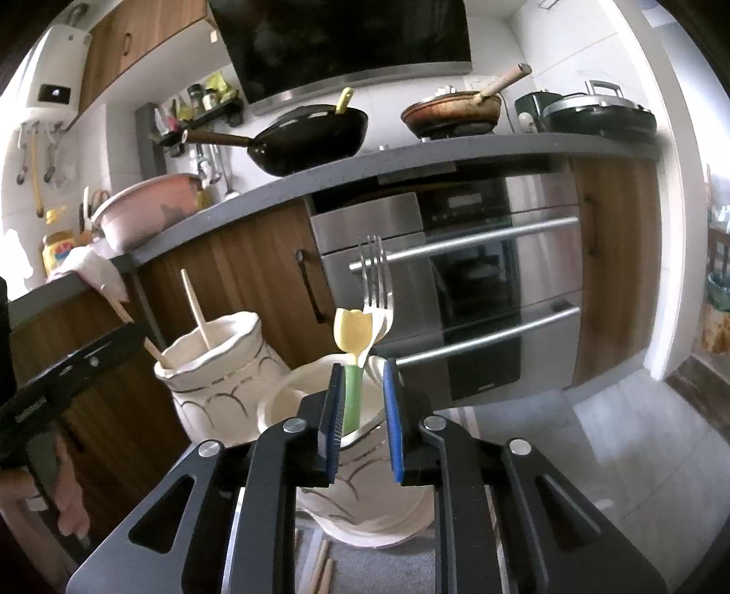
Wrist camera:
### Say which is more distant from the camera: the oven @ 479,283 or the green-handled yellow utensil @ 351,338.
The oven

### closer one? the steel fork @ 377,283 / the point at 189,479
The point at 189,479

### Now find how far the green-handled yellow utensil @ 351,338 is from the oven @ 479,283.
18.3 inches

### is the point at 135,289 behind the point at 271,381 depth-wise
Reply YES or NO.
YES

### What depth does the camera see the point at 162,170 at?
35.7 inches

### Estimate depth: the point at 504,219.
19.8 inches

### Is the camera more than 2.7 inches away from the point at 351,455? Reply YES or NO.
YES

